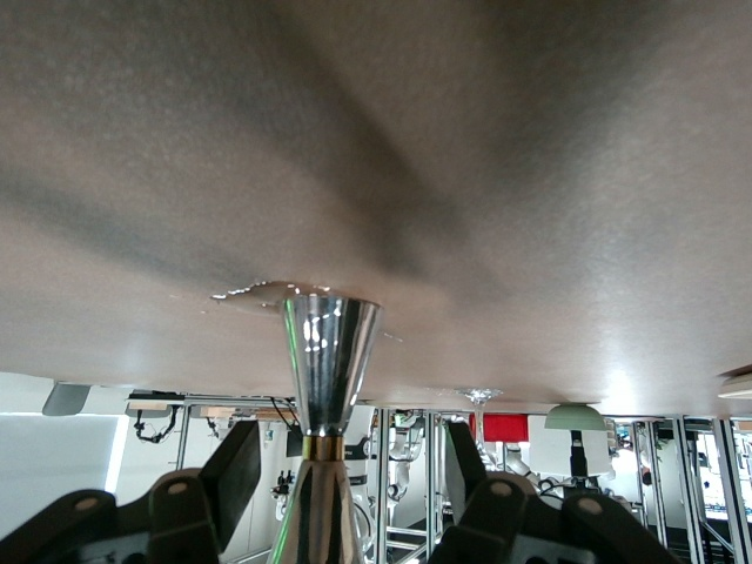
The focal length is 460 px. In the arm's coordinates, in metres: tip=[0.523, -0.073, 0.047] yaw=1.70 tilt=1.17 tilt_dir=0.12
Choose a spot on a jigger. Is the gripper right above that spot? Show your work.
Jigger: at (328, 366)
Going straight down, the gripper lands at: (351, 459)
Offset right in the image ~ -0.009 m
Offset up in the image ~ 0.010 m
Image right, in the arm's axes = (cos(yaw), sin(yaw)) = (cos(1.70), sin(1.70)) = (-0.129, 0.992)
Image up, in the arm's axes = (-sin(yaw), cos(yaw)) = (-0.992, -0.129)
Move = offset right * image right + offset up * image up = -0.009 * (-0.129, 0.992) + 0.010 * (-0.992, -0.129) = (-0.009, -0.010) m
Goal = tip + move = (0.523, -0.073) + (-0.009, -0.010) = (0.514, -0.083) m
Length of the move = sqrt((-0.009)**2 + (-0.010)**2) = 0.013 m
Lined up (within 0.02 m)? 0.013 < 0.02, so yes
